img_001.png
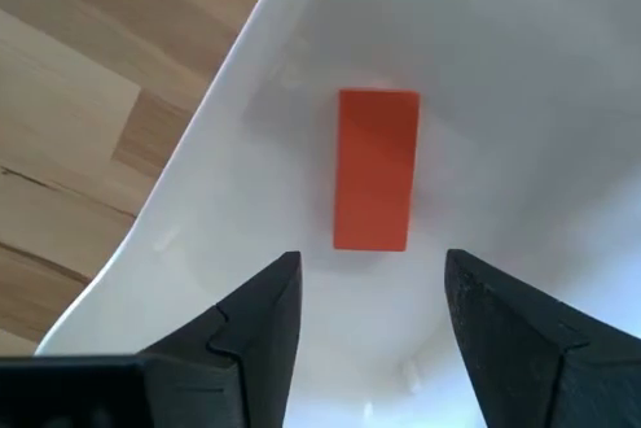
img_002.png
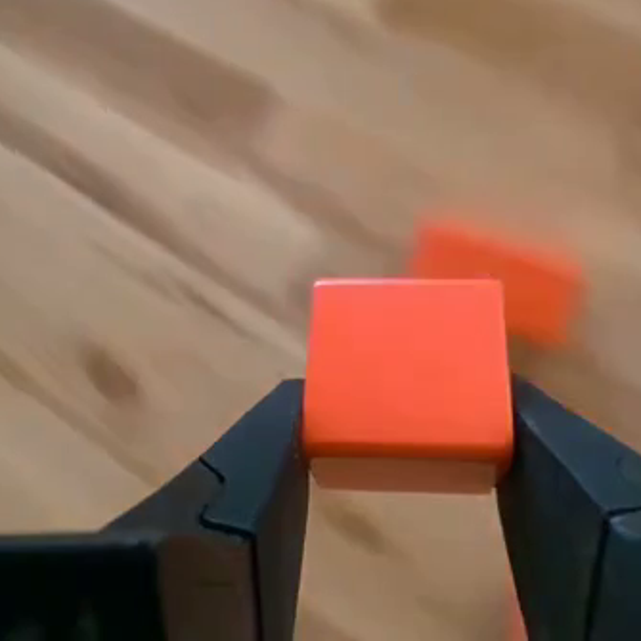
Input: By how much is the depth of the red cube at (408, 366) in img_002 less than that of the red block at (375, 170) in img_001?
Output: 67 millimeters.
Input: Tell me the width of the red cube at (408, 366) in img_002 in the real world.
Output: Approximately 29 millimeters.
